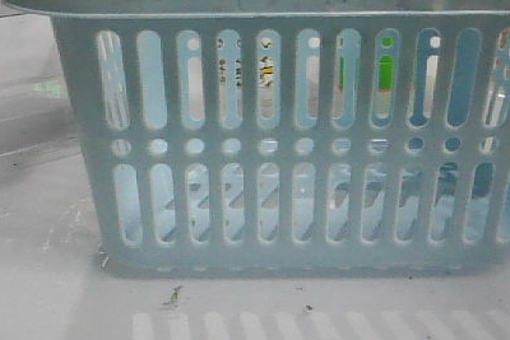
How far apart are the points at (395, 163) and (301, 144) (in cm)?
5.1
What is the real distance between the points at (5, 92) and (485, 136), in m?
0.497
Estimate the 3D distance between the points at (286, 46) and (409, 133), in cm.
7.9
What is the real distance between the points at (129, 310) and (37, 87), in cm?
37.6
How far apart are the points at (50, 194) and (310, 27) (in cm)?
26.2
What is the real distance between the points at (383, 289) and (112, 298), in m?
0.154
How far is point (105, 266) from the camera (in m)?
0.381
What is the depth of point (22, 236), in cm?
41.1
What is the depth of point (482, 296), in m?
0.355
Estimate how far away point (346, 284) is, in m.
0.365
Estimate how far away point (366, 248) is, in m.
0.354
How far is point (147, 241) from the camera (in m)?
0.353
